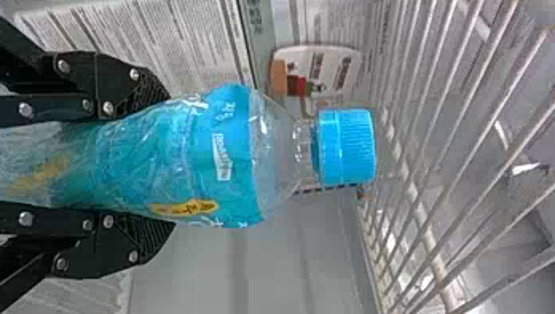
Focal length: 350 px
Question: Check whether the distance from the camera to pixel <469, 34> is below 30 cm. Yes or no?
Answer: yes

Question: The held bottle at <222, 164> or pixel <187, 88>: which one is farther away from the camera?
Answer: That would be pixel <187, 88>.

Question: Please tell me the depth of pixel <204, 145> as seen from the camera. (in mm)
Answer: About 122 mm.

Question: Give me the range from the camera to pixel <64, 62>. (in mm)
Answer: It's about 117 mm away.

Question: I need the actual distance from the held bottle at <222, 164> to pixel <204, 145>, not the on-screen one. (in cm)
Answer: Close to 0.9 cm.

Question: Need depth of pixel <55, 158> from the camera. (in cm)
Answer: I'd estimate 13.9 cm.

